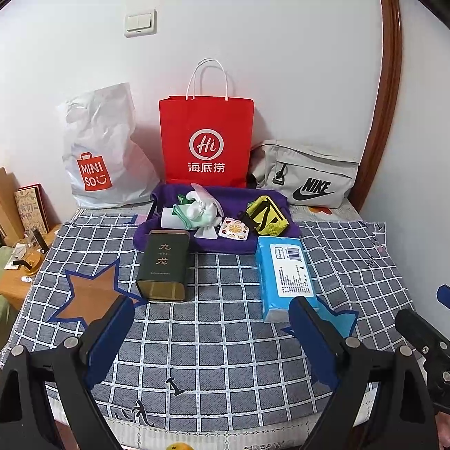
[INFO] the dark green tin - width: 8.0 centimetres
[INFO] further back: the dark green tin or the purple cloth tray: the purple cloth tray
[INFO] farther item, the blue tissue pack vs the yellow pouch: the yellow pouch
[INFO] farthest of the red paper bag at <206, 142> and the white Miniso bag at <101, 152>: the red paper bag
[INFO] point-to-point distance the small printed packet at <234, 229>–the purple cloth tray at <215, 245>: 7.9 centimetres
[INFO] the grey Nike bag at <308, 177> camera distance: 53.4 centimetres
